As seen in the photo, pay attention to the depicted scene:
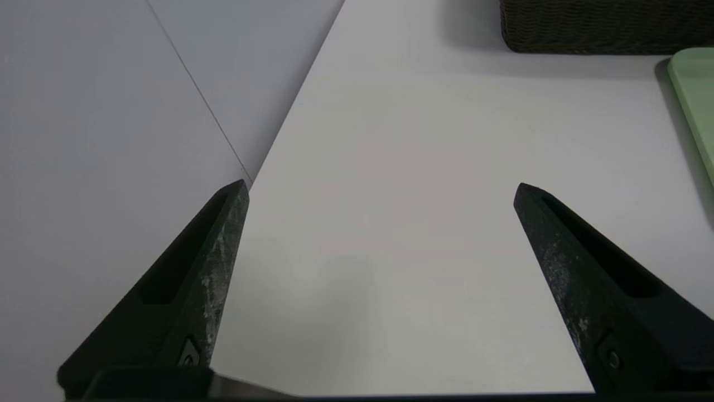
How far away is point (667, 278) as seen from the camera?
0.276 meters

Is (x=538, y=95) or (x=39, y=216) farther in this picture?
(x=538, y=95)

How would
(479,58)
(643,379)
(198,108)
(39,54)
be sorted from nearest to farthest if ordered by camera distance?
1. (643,379)
2. (39,54)
3. (198,108)
4. (479,58)

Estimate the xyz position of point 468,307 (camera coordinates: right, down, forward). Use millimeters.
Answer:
(89, 82, 284)

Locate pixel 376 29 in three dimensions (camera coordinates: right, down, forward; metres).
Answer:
(0.029, -0.257, 0.531)

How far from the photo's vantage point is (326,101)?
0.452m

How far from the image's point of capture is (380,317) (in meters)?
0.288

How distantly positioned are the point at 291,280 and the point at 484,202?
7.53 inches

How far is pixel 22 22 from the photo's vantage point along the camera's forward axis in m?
0.185

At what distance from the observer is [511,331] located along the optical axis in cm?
26.9

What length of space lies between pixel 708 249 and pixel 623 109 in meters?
0.168

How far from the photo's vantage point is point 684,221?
300 millimetres

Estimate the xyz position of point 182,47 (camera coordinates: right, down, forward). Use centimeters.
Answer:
(-13.8, -12.3, 28.3)

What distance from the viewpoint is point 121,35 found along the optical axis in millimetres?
233

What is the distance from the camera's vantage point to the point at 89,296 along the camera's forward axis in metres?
0.239

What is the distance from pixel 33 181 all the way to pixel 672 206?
1.540 feet

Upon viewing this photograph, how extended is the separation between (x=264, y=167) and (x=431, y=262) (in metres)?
0.210

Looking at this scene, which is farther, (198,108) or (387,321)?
(198,108)

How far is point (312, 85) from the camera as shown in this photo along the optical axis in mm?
475

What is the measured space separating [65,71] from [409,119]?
0.311m

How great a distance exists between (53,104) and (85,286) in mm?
116

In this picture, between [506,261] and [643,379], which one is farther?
[506,261]

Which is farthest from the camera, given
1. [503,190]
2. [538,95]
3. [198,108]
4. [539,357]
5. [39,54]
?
[538,95]
